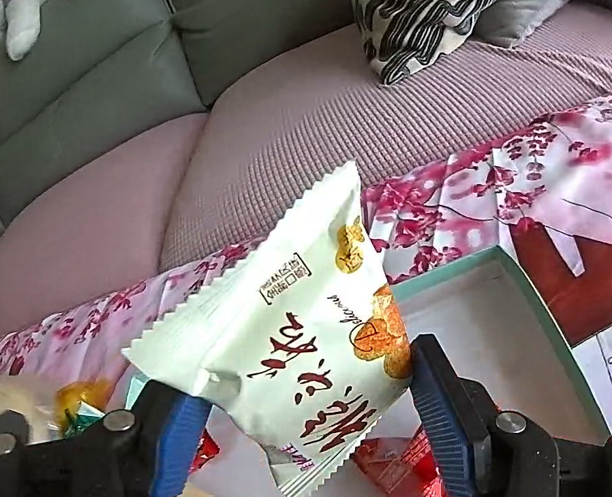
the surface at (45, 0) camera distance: 33.2 in
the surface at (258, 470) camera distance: 9.3 in
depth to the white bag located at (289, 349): 3.6 in
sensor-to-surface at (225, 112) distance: 28.3 in
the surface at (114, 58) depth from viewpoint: 34.6 in
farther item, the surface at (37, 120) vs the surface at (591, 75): the surface at (37, 120)
